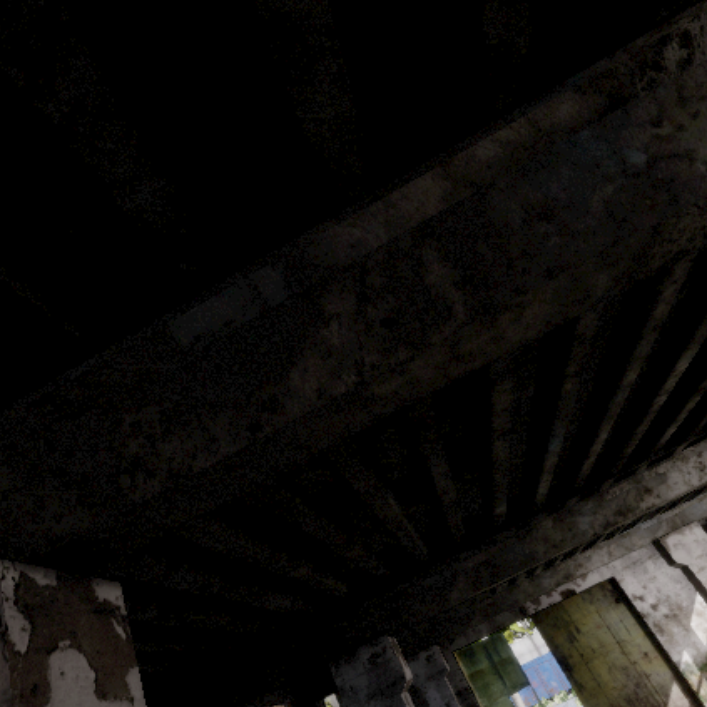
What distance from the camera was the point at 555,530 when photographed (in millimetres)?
6615

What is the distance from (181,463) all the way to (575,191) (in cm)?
130

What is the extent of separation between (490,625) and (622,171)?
18.2 metres

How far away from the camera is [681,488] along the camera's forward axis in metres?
6.65

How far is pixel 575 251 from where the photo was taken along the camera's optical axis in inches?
59.3

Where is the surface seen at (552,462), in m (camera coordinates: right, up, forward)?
(1.88, -1.09, 5.32)

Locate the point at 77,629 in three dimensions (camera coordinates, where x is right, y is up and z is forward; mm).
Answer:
(-824, -826, 1433)

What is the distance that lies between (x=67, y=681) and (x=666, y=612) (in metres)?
19.1

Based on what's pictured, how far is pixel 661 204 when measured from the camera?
4.98ft

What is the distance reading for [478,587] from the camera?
6.53 m

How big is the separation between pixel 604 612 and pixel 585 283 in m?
18.5

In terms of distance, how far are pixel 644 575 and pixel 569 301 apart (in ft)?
60.6

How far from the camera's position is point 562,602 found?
16983 millimetres

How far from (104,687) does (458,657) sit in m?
18.3

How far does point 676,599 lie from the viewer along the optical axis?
16219 millimetres

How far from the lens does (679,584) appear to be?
1640cm

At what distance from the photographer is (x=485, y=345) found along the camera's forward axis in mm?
1616

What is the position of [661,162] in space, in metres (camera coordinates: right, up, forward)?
(0.78, 0.47, 1.54)
